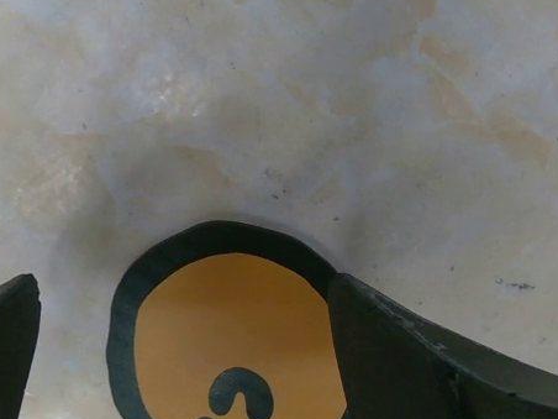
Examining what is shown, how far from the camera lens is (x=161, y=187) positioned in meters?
0.149

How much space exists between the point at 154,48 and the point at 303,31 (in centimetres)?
3.9

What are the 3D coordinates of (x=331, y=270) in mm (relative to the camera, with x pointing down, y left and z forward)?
(18, -14, 159)

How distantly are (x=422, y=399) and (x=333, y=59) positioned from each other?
87 mm

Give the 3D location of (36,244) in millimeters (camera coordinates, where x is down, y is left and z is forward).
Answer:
(10, 72, 150)

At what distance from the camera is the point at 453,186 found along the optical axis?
0.512 feet

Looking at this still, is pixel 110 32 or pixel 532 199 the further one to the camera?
pixel 532 199

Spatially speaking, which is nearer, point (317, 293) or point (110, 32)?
point (110, 32)

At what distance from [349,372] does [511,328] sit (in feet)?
0.205

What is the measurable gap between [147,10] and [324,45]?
0.154 feet

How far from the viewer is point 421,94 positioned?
0.487ft

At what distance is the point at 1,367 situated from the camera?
0.109 m

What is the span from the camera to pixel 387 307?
12.1 cm

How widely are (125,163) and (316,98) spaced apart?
55 mm

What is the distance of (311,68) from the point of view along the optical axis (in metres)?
0.144

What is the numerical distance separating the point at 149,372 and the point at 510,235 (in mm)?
113

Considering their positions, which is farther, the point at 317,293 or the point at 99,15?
the point at 317,293

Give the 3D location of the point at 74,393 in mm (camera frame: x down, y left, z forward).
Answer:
(59, 66, 164)

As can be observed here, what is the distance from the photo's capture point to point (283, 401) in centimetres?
16.9

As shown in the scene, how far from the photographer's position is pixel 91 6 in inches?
5.28

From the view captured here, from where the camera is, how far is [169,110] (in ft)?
0.469
